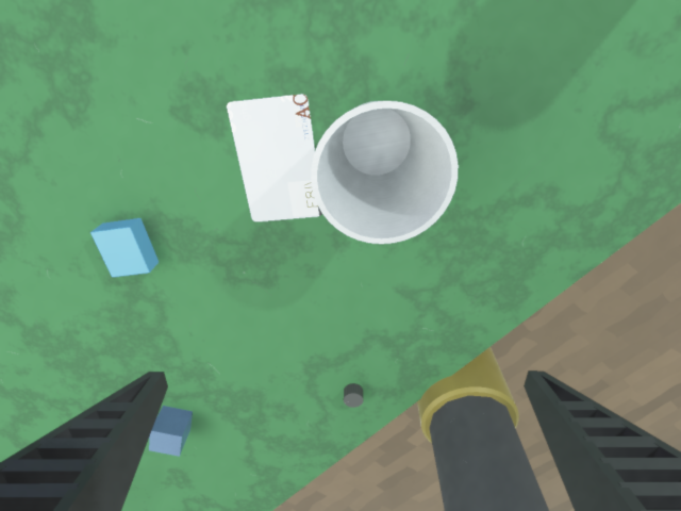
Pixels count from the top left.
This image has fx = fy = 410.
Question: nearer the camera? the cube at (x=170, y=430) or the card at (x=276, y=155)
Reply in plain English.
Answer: That would be the card.

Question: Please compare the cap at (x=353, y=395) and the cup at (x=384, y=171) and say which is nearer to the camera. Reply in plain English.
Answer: The cup is in front.

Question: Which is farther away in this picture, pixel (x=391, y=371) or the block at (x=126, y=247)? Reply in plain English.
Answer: pixel (x=391, y=371)

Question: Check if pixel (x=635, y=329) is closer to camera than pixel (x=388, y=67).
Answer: No.

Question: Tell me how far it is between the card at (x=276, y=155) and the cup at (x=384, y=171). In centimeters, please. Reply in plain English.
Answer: Around 7.7 cm, point to point.

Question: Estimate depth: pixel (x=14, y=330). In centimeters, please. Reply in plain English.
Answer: It's about 37.0 cm away.

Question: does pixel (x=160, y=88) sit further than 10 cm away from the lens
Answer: Yes.

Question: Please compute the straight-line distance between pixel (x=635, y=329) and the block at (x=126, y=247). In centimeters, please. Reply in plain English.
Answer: About 144.7 cm.

